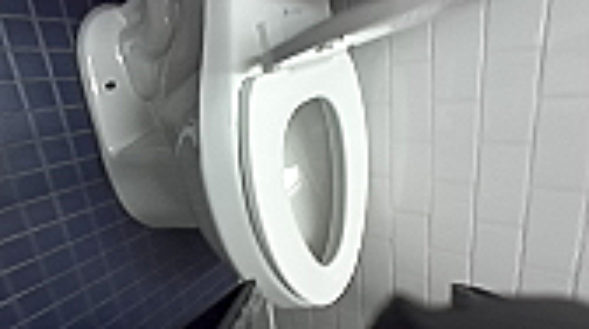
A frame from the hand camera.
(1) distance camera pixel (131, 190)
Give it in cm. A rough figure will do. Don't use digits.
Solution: sixty-eight centimetres
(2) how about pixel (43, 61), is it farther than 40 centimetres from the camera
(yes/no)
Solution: yes
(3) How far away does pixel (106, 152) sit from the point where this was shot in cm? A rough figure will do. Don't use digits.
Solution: sixty-five centimetres
